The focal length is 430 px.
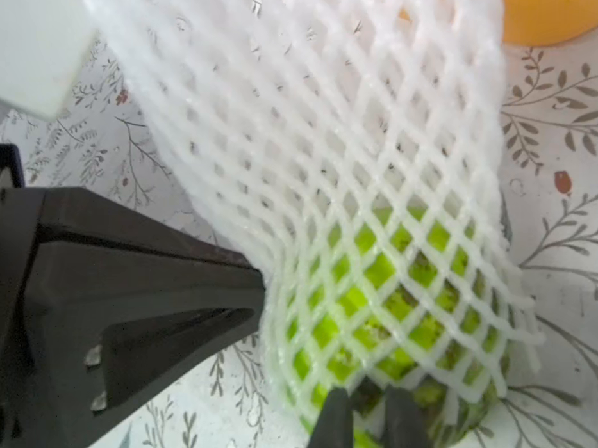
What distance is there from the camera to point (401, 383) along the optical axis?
0.10 metres

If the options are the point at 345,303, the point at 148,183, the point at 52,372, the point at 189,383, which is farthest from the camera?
the point at 148,183

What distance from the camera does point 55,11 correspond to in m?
0.08

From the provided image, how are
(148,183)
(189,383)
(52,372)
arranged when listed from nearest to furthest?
(52,372)
(189,383)
(148,183)

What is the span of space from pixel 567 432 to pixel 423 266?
0.08 metres

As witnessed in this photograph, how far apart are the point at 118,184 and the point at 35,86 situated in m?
0.28

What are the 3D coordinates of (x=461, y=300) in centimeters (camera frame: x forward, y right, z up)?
(10.3, 4.1, -1.7)

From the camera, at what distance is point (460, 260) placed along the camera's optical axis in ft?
0.34

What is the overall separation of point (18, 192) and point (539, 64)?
20.7cm

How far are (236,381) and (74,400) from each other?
0.305 ft

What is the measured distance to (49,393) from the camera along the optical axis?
0.13m

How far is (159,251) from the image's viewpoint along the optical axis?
5.67 inches

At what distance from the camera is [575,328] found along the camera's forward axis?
0.14m

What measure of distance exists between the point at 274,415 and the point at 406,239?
13.0 cm

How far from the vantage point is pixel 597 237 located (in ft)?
0.47

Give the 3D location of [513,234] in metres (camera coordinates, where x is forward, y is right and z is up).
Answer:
(0.164, 0.087, -0.004)

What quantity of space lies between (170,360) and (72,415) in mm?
29

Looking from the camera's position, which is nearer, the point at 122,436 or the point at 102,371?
the point at 102,371

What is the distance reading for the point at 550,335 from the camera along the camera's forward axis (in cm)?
14.5

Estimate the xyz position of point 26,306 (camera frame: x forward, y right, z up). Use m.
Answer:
(0.117, -0.063, -0.017)

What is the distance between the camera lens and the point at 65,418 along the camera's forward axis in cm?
14.1

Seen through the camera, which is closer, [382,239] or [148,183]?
[382,239]

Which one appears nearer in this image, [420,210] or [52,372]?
[420,210]
